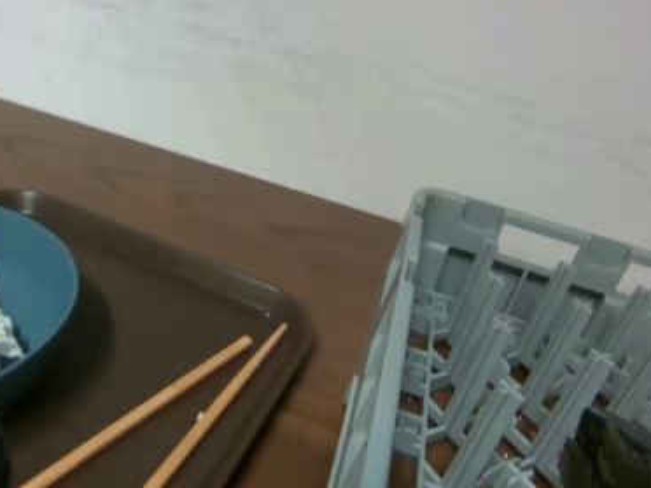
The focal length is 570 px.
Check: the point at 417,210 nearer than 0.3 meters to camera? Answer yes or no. no
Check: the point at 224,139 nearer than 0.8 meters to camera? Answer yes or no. yes
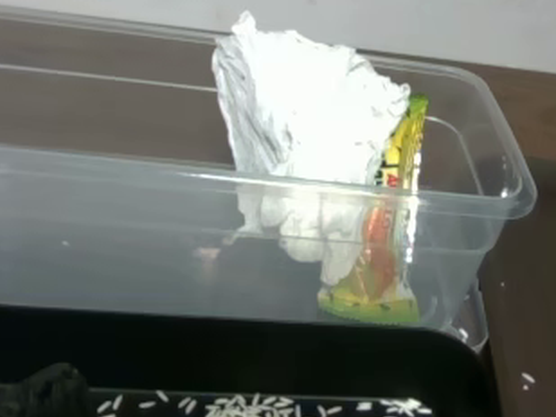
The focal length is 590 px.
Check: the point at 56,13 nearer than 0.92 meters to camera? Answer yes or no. yes
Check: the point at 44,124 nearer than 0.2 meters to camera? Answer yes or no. no
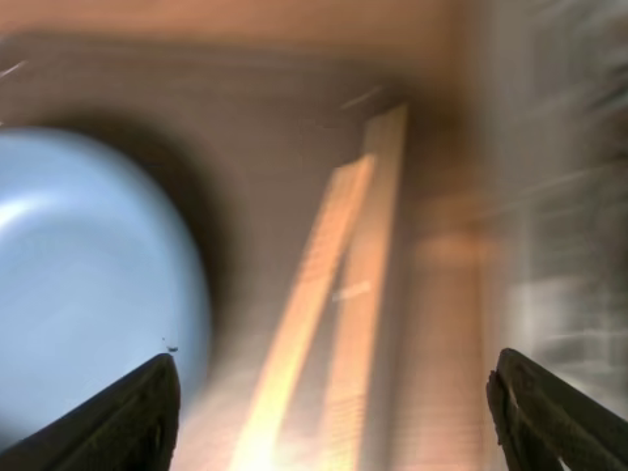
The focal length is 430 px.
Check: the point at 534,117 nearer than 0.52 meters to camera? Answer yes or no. yes
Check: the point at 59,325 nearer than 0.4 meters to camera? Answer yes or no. yes
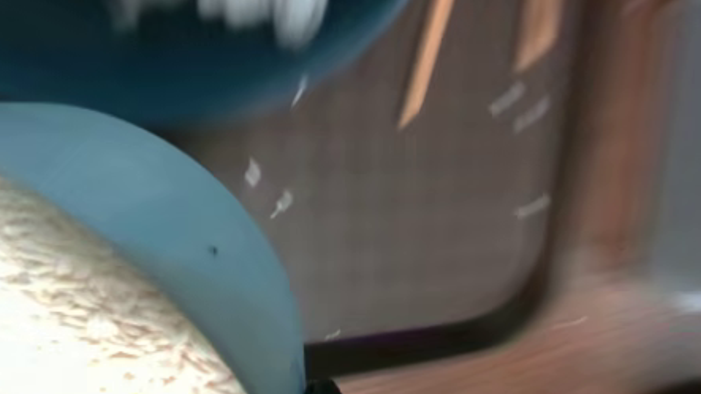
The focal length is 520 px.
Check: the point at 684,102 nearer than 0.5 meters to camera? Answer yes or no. yes
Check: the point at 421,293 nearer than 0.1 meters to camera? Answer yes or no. no
